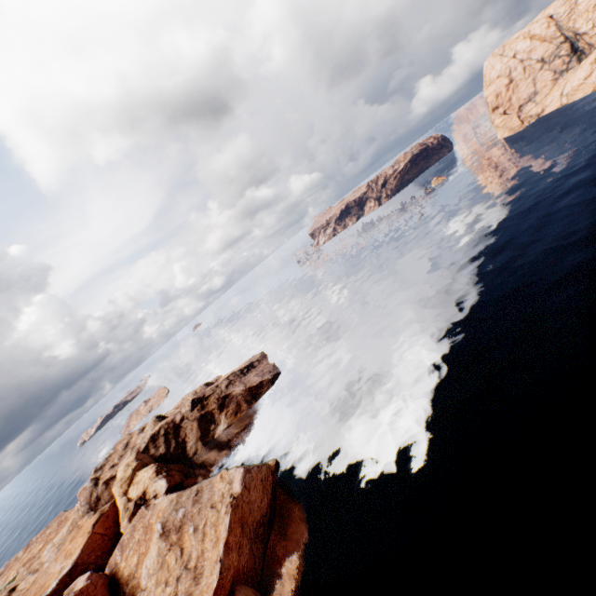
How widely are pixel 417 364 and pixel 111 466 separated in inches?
3062

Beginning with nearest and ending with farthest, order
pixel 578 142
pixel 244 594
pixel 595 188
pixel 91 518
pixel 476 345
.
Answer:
1. pixel 244 594
2. pixel 476 345
3. pixel 595 188
4. pixel 91 518
5. pixel 578 142

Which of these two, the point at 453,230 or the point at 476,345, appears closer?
the point at 476,345

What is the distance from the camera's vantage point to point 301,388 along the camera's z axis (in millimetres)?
61875

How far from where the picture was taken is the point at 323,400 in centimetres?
5306

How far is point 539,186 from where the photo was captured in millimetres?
64375

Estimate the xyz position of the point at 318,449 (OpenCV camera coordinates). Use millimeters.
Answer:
(3089, 22312, 43938)

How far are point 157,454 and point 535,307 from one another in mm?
78897

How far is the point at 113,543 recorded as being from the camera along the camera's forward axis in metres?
52.9

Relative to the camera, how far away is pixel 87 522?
55.8 m

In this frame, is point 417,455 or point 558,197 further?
point 558,197

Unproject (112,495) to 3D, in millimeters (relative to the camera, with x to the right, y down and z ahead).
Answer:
(-41887, 44617, 67188)

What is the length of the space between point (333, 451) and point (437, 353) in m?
20.5

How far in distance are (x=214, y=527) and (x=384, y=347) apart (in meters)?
36.4

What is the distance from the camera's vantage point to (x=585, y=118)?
77875 millimetres

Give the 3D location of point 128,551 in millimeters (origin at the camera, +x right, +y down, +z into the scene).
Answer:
(-24425, 36670, 43062)

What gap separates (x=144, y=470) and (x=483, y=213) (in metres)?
94.1

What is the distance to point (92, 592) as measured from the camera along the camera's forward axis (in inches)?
1528

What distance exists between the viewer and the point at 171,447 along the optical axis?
69875 millimetres

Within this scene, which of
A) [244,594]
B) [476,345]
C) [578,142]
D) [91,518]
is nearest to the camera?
[244,594]

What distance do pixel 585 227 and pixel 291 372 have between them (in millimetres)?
59233

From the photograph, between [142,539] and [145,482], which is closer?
[142,539]

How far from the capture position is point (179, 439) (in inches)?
2778
